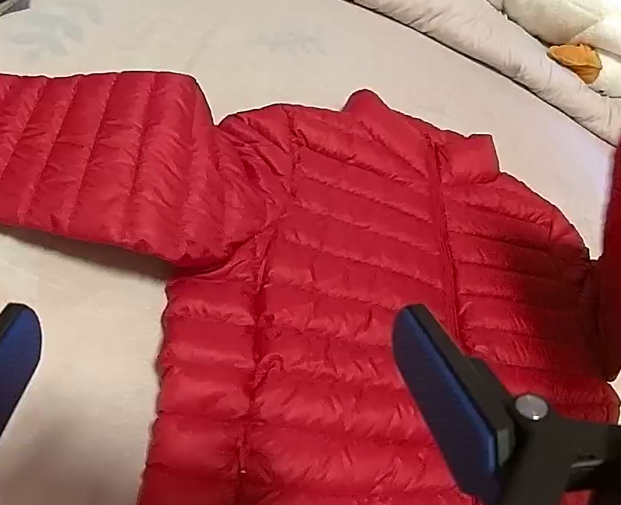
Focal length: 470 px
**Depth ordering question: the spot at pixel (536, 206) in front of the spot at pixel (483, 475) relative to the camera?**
No

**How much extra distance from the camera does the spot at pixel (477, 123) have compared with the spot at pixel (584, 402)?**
That's about 26.6 cm.

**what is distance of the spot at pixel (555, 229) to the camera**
It's roughly 48.6 cm from the lens.

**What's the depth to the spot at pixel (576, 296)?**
Depth: 43.8 cm.

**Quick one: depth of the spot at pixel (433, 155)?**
I'd estimate 48.1 cm.

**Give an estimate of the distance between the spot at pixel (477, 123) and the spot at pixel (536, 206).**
Around 18.6 cm.

